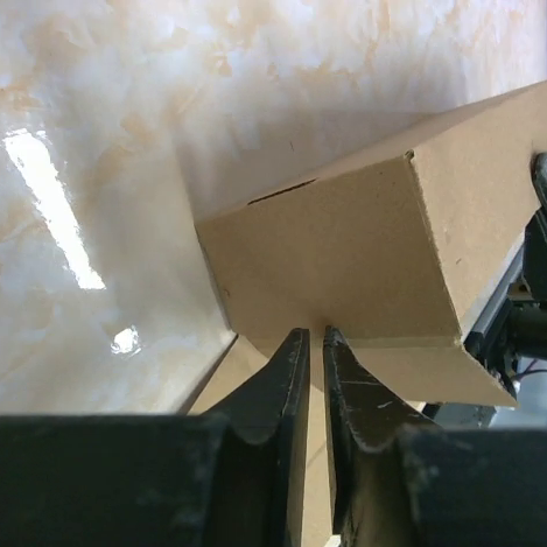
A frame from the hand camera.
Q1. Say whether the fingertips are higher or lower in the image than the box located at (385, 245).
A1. lower

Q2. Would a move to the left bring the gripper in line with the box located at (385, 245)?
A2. no

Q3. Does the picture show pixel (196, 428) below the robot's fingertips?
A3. yes

